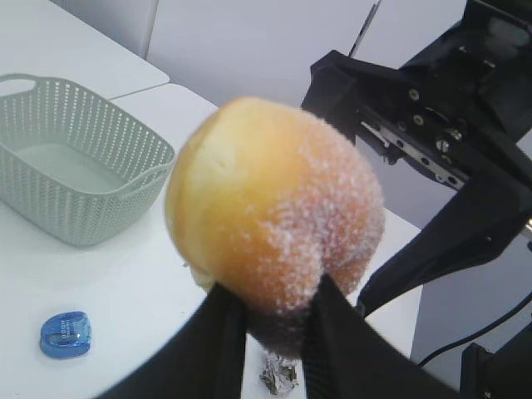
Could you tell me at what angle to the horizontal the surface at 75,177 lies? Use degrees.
about 1°

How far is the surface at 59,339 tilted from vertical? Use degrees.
about 76°

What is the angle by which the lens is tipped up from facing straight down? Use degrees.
about 55°

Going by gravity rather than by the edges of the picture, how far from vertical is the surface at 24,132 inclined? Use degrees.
about 25°

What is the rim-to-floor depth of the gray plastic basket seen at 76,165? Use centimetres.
about 9cm

